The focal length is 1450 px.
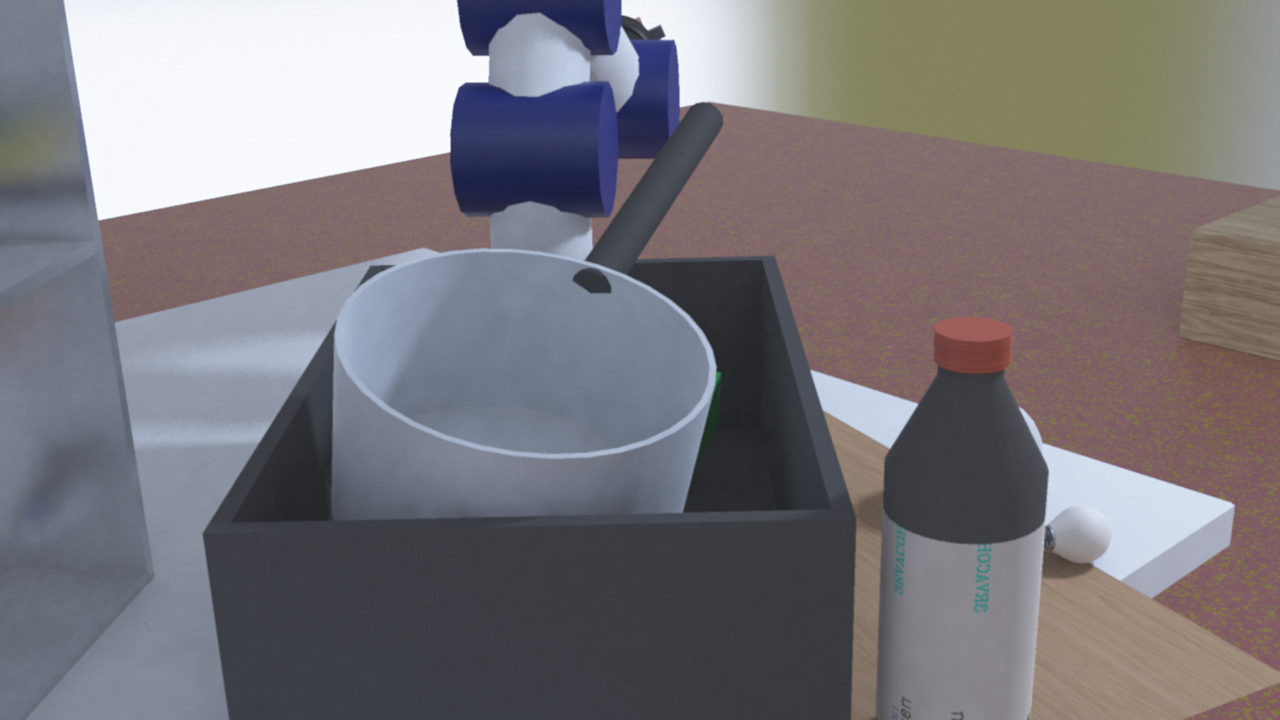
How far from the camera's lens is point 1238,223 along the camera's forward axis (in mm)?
3670

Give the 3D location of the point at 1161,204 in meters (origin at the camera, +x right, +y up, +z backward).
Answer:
(1.800, 0.537, -5.018)

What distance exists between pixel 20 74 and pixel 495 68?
337 mm

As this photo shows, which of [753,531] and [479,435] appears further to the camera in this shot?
[479,435]

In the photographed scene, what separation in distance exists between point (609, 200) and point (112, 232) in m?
4.439

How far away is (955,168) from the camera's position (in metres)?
5.623

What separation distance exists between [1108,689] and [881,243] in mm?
4043

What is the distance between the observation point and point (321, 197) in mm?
5439

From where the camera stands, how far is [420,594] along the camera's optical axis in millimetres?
588

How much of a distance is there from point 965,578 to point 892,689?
2.65 inches

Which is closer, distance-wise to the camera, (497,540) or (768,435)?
(497,540)

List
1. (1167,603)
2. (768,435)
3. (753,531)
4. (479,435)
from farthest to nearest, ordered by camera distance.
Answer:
(1167,603), (768,435), (479,435), (753,531)

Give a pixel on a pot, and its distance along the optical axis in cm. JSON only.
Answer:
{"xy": [525, 375], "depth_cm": 75.4}

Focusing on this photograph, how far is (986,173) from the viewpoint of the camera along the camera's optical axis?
18.140 ft

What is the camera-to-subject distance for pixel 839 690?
60.3 centimetres

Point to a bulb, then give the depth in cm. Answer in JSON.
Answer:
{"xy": [1078, 534], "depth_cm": 77.0}

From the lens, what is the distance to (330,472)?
768 millimetres

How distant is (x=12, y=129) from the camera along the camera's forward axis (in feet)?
2.334

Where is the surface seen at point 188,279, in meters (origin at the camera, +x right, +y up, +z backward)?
(-1.385, 0.247, -4.460)
